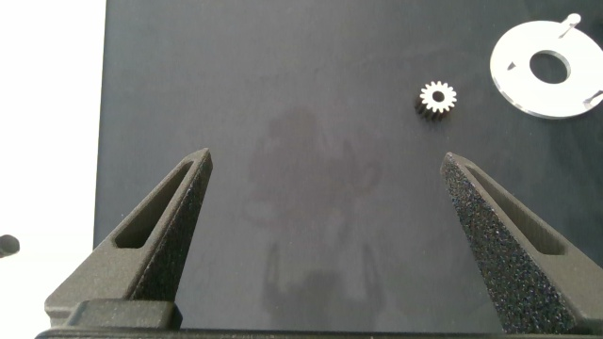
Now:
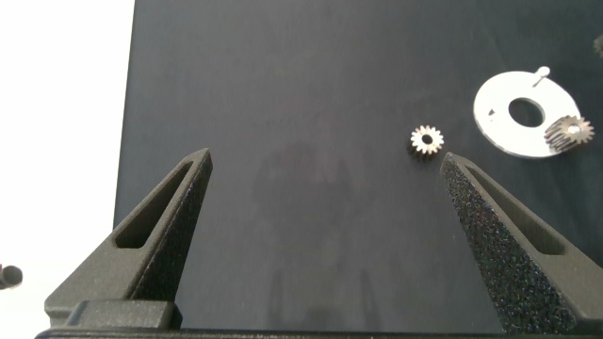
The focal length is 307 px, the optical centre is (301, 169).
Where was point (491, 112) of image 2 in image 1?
[510, 66]
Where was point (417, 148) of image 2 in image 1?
[427, 106]
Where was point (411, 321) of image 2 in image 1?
[415, 291]
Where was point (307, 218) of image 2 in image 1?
[305, 183]
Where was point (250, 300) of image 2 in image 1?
[244, 270]
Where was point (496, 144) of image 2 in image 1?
[513, 102]
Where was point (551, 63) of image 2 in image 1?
[583, 10]
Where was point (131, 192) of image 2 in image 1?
[114, 155]
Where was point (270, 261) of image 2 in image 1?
[266, 228]
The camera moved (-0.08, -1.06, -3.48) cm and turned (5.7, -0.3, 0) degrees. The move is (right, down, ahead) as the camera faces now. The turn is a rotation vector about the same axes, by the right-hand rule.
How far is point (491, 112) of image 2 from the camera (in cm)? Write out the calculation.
Same point in image 1: (510, 66)
Lens distortion: small
With the camera's turn undone = (510, 66) rotated by (-5.7, 0.3, 0) degrees = (507, 99)
Parallax in x = 507 − 491 = 16 px
Pixels from centre = 507 − 301 = 206 px
Depth = (focal length × move right − pixels from centre × move ahead) ÷ parallax = (307 × (-0.08) − 206 × (-3.48)) ÷ 16 = (-24.56 − (-716.88)) ÷ 16 = 692.32 ÷ 16 = 43.3 cm
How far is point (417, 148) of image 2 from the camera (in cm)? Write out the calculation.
Same point in image 1: (427, 106)
Lens distortion: small
With the camera's turn undone = (427, 106) rotated by (-5.7, 0.3, 0) degrees = (427, 137)
Parallax in y = 137 − 148 = -11 px
Pixels from centre = 137 − 169 = -32 px
Depth = (focal length × move down − pixels from centre × move ahead) ÷ parallax = (307 × (-1.06) − (-32) × (-3.48)) ÷ (-11) = (-325.42 − 111.36) ÷ (-11) = -436.78 ÷ (-11) = 39.7 cm
